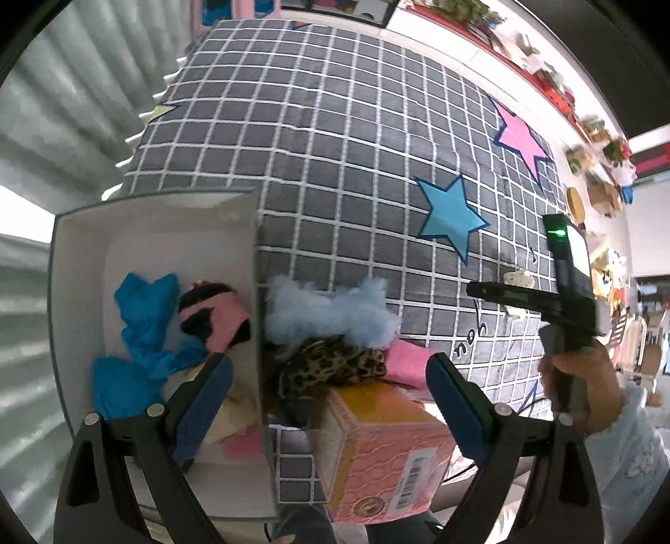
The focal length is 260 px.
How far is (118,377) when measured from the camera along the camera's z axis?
175 mm

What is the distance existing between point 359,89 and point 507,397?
0.539m

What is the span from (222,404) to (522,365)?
45.2 cm

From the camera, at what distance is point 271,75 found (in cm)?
26.4

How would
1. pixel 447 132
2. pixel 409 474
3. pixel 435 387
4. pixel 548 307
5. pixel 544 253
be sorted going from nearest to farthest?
pixel 435 387 < pixel 409 474 < pixel 548 307 < pixel 447 132 < pixel 544 253

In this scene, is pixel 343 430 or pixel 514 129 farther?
pixel 514 129

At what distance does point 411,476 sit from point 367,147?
33.9 centimetres

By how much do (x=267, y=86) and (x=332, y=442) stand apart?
0.405 m

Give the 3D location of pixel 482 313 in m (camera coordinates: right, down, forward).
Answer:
(0.216, 0.039, 0.314)

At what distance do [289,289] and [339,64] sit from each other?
0.351 meters

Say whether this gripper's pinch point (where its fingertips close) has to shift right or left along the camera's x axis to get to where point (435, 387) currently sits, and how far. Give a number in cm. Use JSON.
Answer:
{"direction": "right", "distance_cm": 4.6}

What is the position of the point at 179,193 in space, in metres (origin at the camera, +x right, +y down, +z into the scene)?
(-0.109, -0.068, 0.157)

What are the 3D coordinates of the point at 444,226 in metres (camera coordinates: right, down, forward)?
(0.153, -0.078, 0.307)

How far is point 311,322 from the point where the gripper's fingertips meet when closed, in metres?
0.103

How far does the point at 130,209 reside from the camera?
16.4 centimetres

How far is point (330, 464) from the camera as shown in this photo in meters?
0.155

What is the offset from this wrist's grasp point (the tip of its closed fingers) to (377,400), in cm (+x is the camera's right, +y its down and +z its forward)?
(4.1, 6.1, 6.7)

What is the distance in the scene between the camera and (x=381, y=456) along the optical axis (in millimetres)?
124

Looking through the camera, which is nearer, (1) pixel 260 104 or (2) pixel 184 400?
(2) pixel 184 400

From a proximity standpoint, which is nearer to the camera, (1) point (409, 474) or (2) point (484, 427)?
(2) point (484, 427)

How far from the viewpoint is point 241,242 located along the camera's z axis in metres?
0.251

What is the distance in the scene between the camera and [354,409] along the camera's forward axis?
0.171 m

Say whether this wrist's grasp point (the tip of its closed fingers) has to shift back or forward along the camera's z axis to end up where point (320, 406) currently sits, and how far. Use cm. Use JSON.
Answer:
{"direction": "forward", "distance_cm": 8.8}

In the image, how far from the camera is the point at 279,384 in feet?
0.824

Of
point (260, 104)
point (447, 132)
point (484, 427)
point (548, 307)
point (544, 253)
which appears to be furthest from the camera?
point (544, 253)

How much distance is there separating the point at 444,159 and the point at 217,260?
328 millimetres

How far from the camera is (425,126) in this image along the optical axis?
31.1 centimetres
